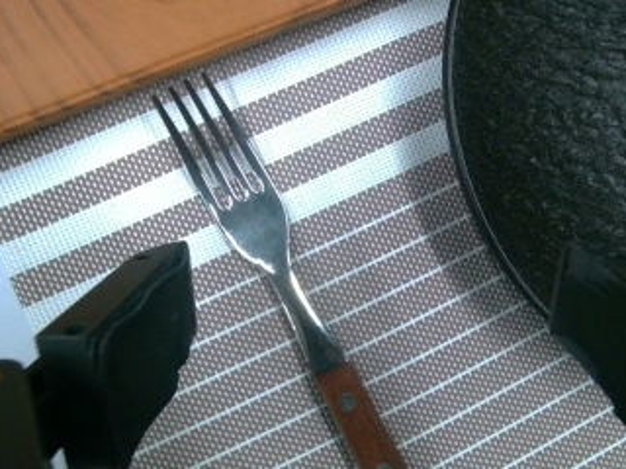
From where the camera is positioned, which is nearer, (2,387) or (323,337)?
(2,387)

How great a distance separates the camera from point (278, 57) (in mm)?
152

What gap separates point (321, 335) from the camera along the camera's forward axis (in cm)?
14.9

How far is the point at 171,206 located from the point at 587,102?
6.03 inches

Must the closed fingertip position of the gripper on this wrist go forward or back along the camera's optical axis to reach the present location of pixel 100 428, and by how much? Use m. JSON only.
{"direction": "back", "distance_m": 0.047}

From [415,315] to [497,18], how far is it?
0.105 meters

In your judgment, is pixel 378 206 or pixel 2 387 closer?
pixel 2 387

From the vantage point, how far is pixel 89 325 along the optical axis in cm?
6.4

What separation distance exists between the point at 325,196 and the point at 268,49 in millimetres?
56

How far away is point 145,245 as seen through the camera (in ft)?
0.487

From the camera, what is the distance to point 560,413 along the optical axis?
6.11 inches

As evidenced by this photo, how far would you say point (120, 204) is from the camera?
0.486ft

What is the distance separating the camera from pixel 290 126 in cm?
15.2

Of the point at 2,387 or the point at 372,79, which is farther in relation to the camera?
the point at 372,79

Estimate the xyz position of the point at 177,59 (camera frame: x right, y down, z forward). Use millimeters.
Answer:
(-46, -60, 146)

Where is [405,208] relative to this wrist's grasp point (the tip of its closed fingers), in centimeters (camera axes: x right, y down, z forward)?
(2.0, -1.8, 4.2)

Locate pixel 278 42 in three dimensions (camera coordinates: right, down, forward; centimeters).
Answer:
(-1.2, -6.9, 15.2)

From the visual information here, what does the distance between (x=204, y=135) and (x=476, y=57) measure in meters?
0.095

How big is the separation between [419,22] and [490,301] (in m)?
0.107

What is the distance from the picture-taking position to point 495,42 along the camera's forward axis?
13.7 cm

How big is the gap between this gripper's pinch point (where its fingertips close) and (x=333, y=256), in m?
0.041

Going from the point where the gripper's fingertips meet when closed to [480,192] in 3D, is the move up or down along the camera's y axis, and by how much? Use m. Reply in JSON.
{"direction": "up", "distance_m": 0.022}

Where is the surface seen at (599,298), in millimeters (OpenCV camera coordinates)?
(54, 12, 77)

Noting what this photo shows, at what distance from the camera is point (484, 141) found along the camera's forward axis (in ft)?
0.445

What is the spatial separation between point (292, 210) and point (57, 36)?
0.098 meters
